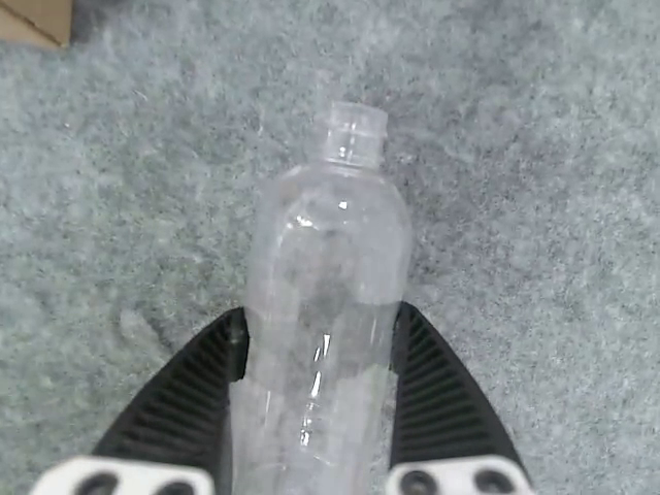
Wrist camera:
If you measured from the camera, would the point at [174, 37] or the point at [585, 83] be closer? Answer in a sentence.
The point at [174, 37] is nearer.

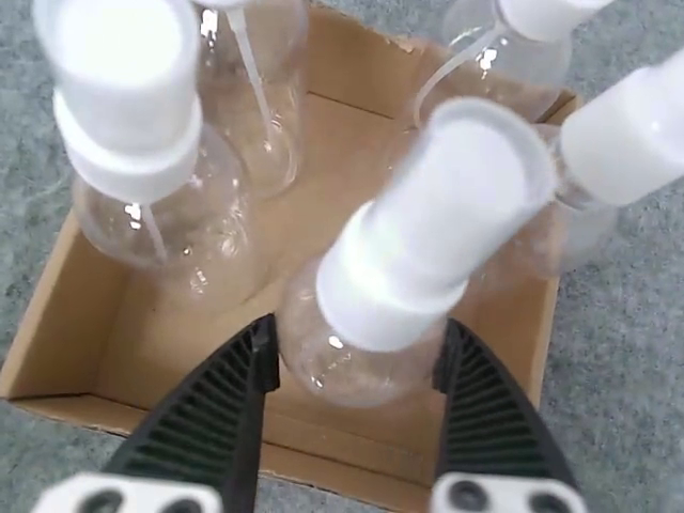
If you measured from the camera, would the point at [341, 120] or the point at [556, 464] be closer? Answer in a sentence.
The point at [556, 464] is nearer.

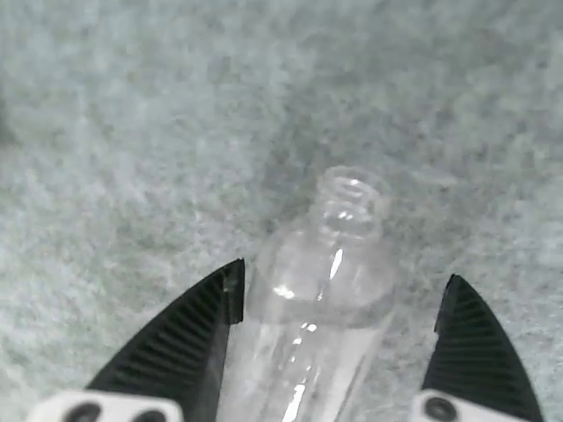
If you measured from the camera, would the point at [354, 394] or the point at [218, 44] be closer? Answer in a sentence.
The point at [218, 44] is nearer.

